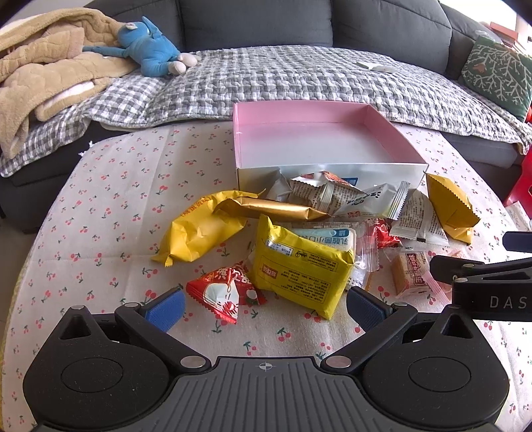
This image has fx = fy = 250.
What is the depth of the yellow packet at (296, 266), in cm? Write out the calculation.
Real size ≈ 7.8 cm
Edge pixels: (254, 250), (344, 286)
Size in the image = √((344 − 254)² + (286 − 250)²) = 97 px
Distance from the camera = focal length × real size / size in the image = 250 × 7.8 / 97 = 20.1 cm
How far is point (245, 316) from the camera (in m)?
0.208
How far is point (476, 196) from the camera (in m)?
0.306
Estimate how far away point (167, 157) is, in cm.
36.3
